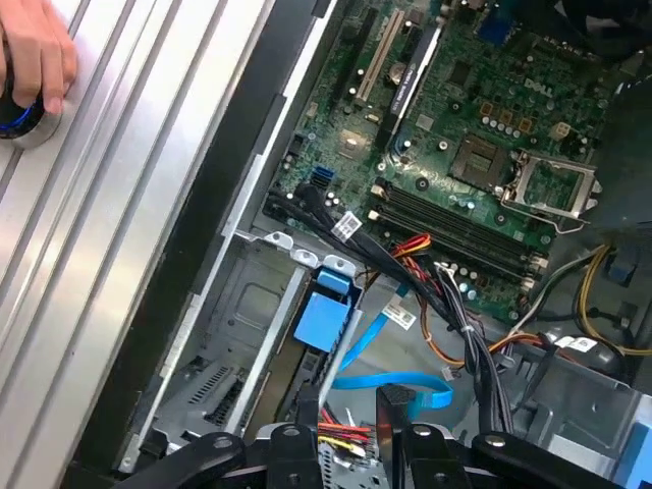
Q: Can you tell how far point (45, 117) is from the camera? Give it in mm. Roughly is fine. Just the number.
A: 360
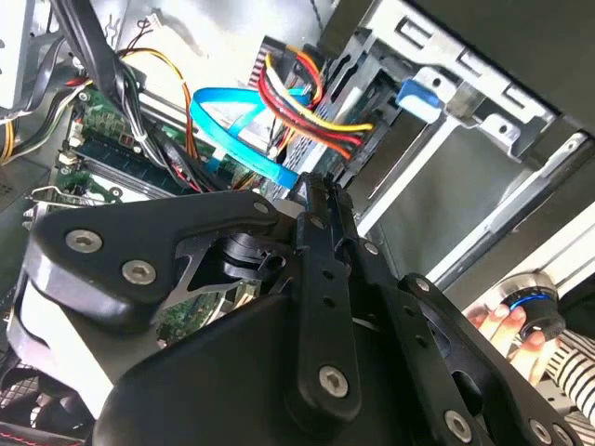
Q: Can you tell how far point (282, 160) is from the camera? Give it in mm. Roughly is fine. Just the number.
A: 236
